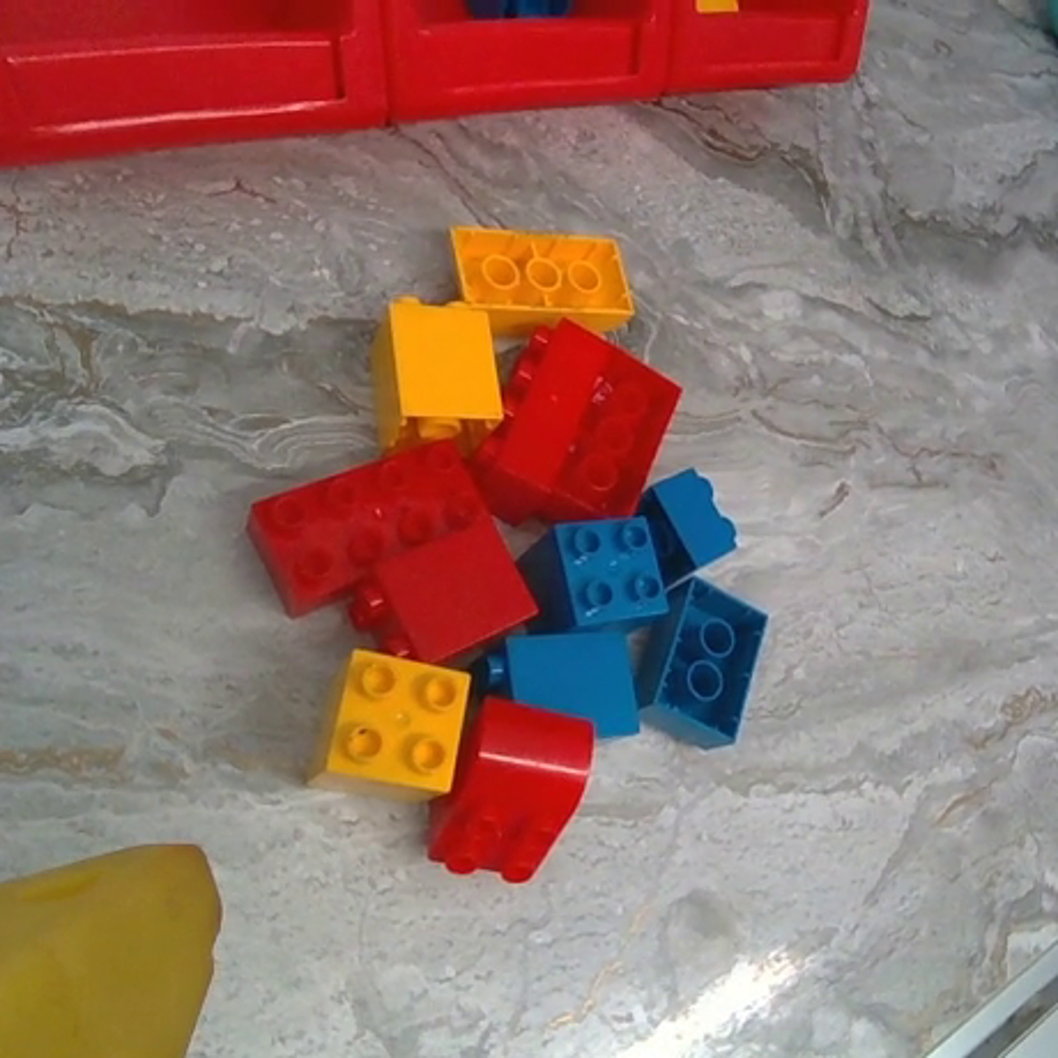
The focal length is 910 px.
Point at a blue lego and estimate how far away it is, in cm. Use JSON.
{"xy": [698, 661], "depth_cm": 30.0}
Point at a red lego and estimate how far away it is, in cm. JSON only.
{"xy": [504, 815], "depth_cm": 24.1}
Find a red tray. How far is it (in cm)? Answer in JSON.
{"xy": [49, 79], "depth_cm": 23.7}
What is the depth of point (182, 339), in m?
0.274
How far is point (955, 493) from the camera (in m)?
0.413
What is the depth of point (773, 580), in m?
0.348
